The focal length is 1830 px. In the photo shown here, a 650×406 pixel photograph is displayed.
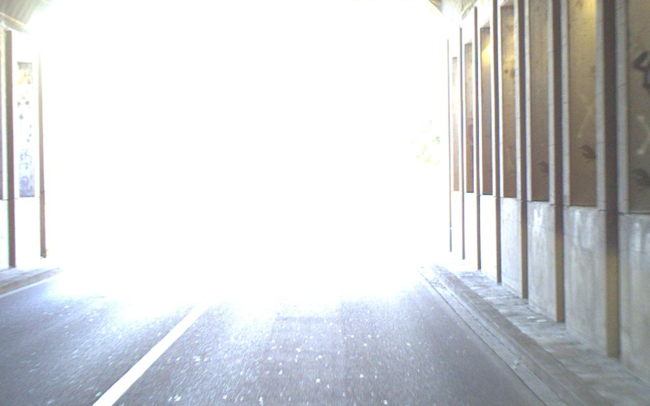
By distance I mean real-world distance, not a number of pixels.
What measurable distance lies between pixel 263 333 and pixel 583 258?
3.37 metres

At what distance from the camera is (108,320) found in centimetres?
1952

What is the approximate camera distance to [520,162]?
22.2 m

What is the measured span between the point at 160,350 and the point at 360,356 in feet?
5.68

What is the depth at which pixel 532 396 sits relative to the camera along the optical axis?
1269cm

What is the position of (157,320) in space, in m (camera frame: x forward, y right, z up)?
(19.45, -1.78, -1.24)

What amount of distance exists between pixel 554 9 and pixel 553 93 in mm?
880

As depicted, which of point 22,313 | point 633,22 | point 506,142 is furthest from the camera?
point 506,142

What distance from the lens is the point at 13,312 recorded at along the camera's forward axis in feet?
68.6

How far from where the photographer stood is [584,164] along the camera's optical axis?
16.0m

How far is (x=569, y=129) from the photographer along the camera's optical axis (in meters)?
17.1

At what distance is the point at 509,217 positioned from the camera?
77.3ft

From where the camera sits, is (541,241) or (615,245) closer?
(615,245)

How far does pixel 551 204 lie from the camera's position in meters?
19.2

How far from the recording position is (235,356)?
15.4m

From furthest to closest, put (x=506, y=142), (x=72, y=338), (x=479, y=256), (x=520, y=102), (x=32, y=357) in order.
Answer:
(x=479, y=256) > (x=506, y=142) > (x=520, y=102) > (x=72, y=338) > (x=32, y=357)

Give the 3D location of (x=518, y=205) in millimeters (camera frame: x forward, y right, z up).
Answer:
(22237, 2365, -26)

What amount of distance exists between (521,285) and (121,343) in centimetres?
684

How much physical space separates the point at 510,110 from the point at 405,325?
5410mm

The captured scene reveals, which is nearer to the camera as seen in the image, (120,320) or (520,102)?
(120,320)

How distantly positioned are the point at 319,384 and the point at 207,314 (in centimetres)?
685

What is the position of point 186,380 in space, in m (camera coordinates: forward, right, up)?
(13.40, -1.01, -1.29)

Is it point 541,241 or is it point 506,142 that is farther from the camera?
point 506,142
